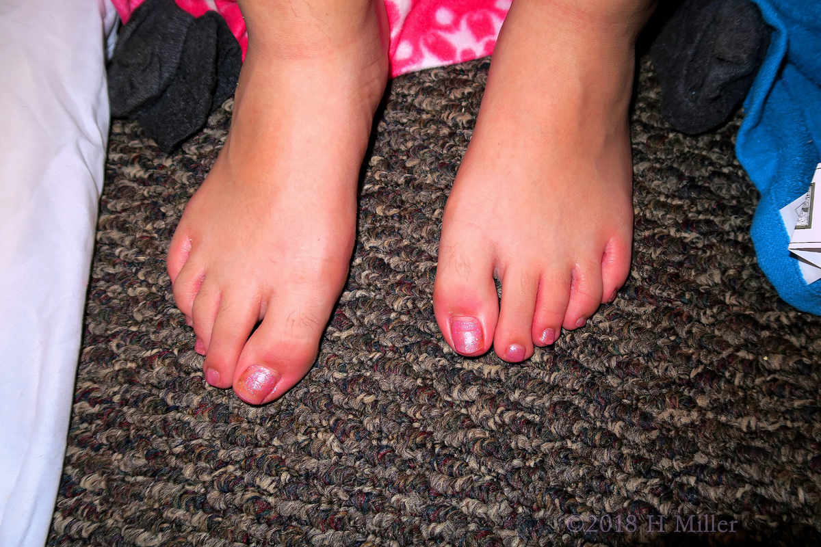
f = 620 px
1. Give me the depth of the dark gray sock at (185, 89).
0.275 m.
